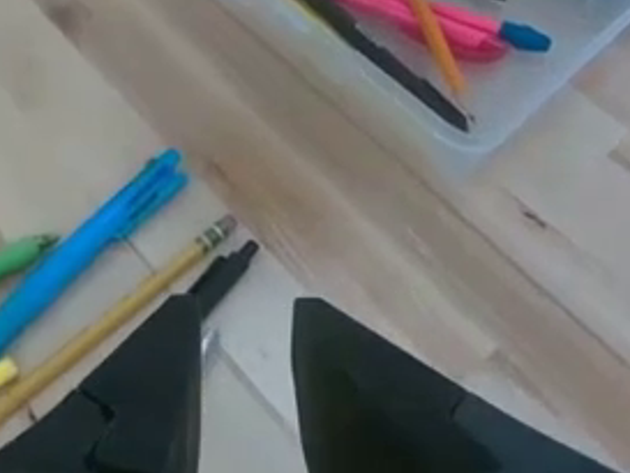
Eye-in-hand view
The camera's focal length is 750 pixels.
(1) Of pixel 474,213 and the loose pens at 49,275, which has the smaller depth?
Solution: The loose pens at 49,275.
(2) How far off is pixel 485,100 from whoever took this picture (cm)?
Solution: 38 centimeters.
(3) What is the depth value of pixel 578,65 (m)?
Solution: 0.36 meters.
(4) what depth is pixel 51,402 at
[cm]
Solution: 29 centimeters.
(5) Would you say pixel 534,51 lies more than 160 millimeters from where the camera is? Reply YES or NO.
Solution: YES.
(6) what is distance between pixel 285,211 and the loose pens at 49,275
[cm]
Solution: 11 centimeters.
